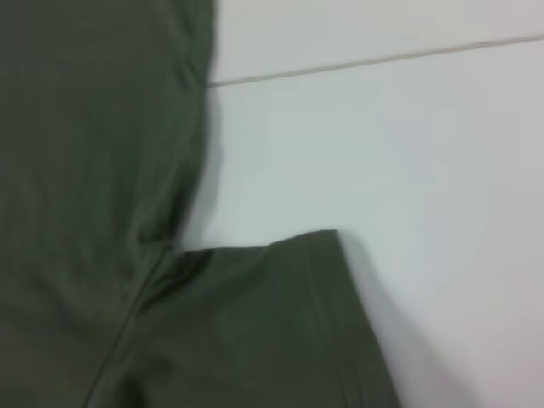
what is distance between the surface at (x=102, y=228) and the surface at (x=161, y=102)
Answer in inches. about 3.6 inches
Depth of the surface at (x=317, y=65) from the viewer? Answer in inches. about 12.5 inches
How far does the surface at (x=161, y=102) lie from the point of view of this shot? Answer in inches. about 12.9 inches
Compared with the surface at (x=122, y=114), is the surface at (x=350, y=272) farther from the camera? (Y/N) N
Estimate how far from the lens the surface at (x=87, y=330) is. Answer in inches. about 10.1 inches
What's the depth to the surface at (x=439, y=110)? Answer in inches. about 11.2 inches
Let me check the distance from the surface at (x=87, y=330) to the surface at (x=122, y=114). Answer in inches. about 5.5 inches
